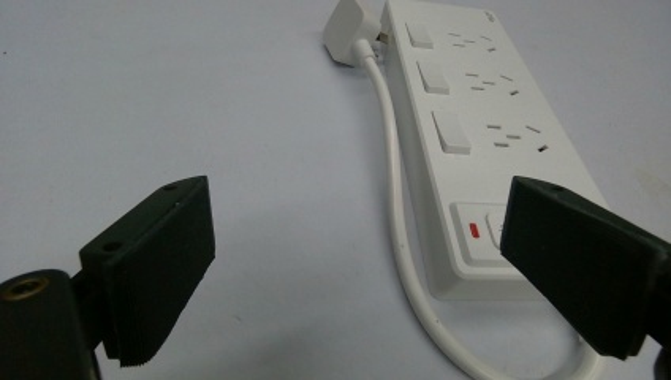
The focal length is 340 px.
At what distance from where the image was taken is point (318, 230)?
162 mm

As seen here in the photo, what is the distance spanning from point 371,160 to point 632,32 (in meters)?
0.327

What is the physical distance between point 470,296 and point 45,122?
0.224m

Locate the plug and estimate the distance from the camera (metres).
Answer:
(348, 32), 0.221 metres

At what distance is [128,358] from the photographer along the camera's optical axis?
0.063 metres

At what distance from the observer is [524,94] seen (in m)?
0.206

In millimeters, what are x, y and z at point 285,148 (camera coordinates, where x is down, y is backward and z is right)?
(-23, -189, -27)

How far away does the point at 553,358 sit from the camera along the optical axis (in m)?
0.142

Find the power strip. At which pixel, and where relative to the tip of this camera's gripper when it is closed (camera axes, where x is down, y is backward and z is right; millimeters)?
[492,133], offset (-37, -67, 74)

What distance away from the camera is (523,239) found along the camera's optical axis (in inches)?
3.49

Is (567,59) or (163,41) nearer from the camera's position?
(163,41)

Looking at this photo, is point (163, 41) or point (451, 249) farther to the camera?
point (163, 41)

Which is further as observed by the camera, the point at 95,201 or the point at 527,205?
the point at 95,201

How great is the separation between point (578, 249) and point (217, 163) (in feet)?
0.507

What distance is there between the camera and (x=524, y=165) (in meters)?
0.170

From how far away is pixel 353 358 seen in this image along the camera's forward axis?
13.2cm

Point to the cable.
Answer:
(396, 208)

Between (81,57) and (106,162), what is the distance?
89mm

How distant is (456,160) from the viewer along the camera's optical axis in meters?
0.165

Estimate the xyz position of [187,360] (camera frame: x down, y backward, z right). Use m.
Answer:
(0.061, -0.124, -0.054)
